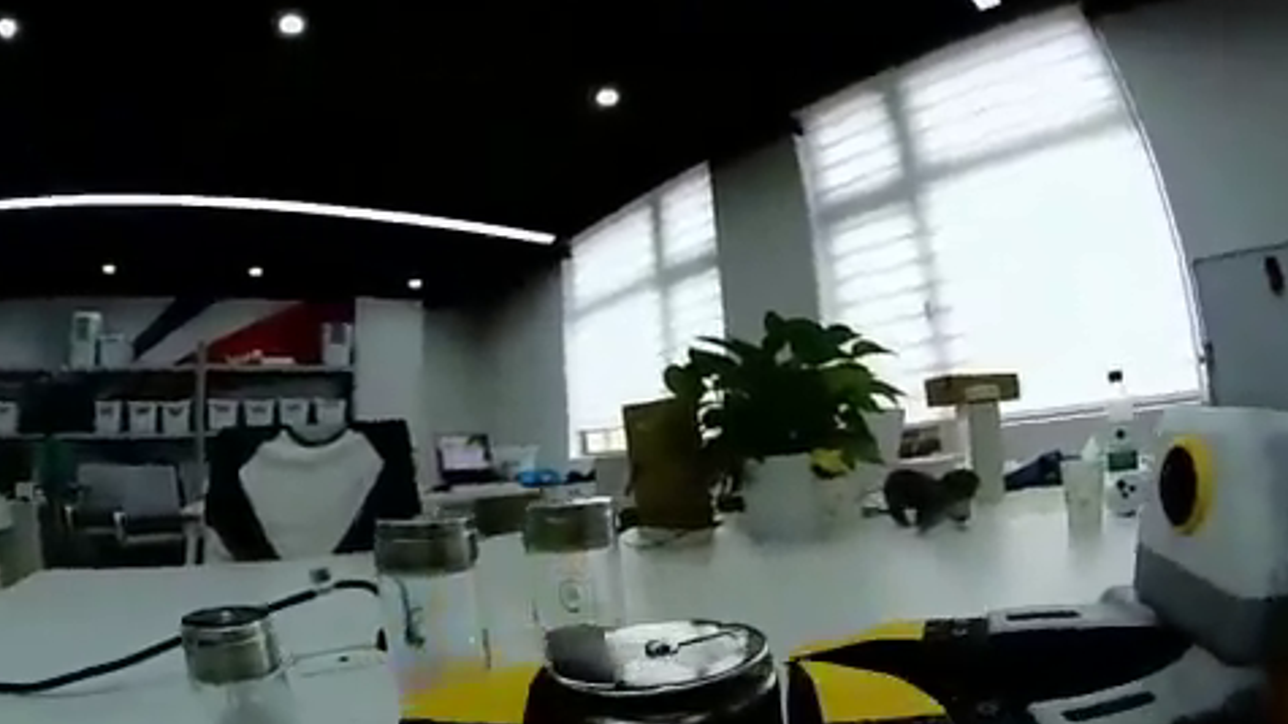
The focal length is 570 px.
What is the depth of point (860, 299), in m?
2.563
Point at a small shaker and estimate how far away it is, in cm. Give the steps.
Location: (570, 557)
Opposite edges: (527, 570), (618, 560)
Size in pixels = sqrt((618 - 527)**2 + (570 - 560)**2) = 92 px
Real size ~ 5.1 cm
Distance from the camera = focal length * real size / size in pixels = 570 * 5.1 / 92 = 31.6 cm
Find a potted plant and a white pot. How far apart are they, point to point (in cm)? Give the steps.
Potted plant: at (782, 402), depth ~ 90.3 cm
White pot: at (782, 492), depth ~ 86.9 cm
Difference in the image plane ~ 13.9 cm
Depth difference = 90.3 - 86.9 = 3.4 cm
Distance = sqrt(difference in the image plane**2 + depth difference**2) = sqrt(13.9**2 + 3.4**2) = 14.3 cm
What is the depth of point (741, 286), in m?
3.057
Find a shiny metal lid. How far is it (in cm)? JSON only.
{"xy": [229, 641], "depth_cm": 15.6}
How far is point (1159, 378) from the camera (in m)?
1.557
